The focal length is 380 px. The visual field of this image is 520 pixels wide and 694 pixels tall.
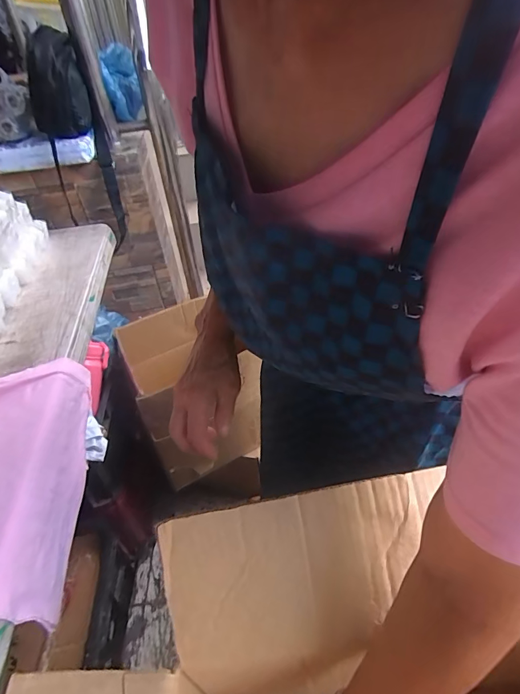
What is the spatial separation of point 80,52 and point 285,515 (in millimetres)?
1066

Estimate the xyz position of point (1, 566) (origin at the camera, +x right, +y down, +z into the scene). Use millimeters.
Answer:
(-235, 199, 349)

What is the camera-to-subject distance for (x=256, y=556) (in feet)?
1.052

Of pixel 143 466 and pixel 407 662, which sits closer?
pixel 407 662

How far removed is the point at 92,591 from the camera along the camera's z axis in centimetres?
80.2

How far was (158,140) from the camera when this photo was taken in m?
0.999

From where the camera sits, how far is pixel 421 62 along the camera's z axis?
4.77 inches

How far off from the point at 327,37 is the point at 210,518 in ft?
1.041

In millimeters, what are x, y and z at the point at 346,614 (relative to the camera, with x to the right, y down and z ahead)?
(72, 224, 321)

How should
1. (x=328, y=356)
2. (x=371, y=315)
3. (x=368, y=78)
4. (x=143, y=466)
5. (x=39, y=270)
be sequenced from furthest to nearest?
(x=143, y=466), (x=39, y=270), (x=328, y=356), (x=371, y=315), (x=368, y=78)

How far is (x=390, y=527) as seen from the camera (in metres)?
0.328

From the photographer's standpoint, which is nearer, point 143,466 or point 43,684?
point 43,684

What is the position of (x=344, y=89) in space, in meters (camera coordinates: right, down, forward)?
(0.031, -0.093, 0.139)

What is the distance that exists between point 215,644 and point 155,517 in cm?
84.9

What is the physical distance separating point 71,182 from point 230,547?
3.118 ft

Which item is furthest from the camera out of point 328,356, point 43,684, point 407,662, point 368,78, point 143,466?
point 143,466

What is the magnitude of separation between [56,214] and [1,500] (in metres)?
0.812

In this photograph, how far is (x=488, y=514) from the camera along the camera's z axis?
0.567ft

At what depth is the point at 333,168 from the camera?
158 millimetres

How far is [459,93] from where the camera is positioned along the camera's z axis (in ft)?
0.380

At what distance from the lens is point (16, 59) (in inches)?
45.33

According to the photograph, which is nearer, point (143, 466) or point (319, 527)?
point (319, 527)

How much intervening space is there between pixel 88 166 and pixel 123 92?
0.206m
